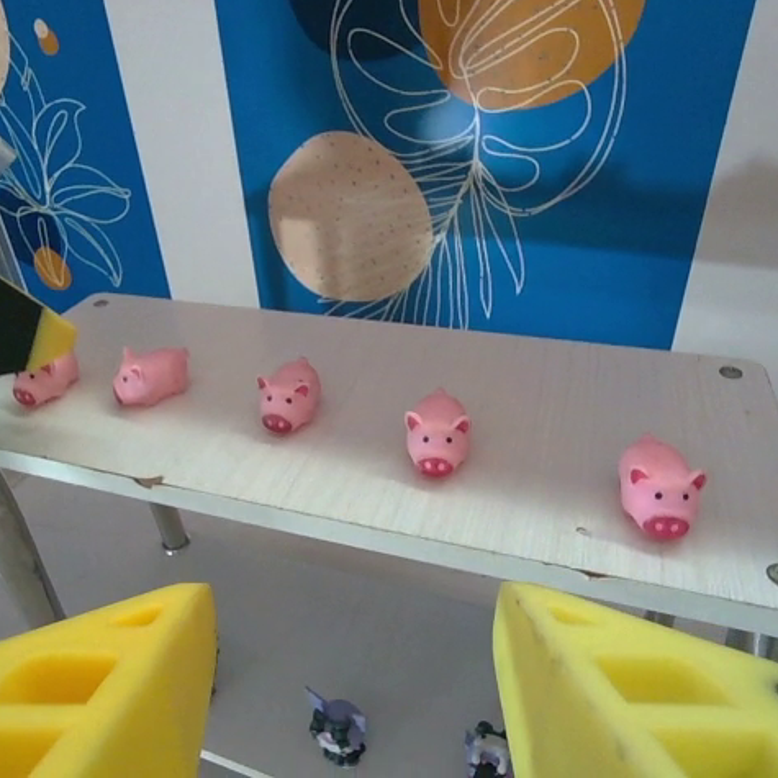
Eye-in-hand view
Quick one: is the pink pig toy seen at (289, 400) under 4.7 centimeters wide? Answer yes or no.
Yes
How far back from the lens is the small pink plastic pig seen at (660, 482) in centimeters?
27.3
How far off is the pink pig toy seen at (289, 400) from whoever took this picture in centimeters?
35.6
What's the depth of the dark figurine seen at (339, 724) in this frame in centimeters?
45.3
